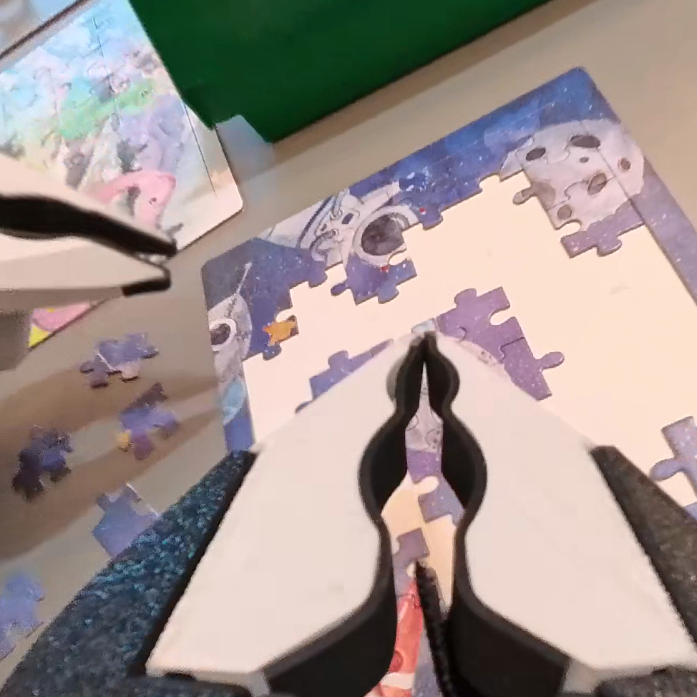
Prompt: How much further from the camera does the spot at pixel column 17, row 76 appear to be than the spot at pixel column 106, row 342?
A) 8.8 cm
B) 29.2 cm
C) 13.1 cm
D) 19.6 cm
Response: D

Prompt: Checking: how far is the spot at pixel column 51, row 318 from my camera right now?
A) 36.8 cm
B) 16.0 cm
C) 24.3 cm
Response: A

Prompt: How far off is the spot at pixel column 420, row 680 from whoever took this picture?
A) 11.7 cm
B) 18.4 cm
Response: B

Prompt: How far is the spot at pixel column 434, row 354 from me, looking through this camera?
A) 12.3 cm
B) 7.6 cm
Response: A

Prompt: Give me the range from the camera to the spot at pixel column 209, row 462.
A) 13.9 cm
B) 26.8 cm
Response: B

